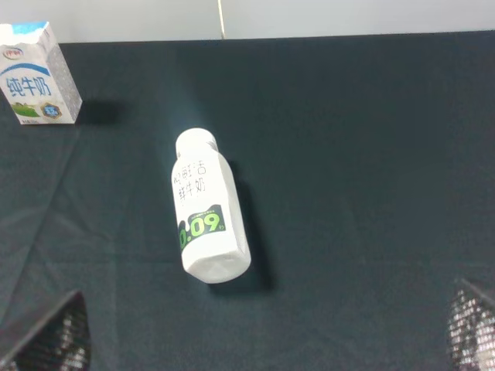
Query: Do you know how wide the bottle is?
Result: 5.4 cm, roughly.
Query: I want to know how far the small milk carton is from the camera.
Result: That's 48.8 cm.
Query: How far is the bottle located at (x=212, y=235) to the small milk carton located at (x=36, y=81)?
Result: Roughly 26.6 cm in a straight line.
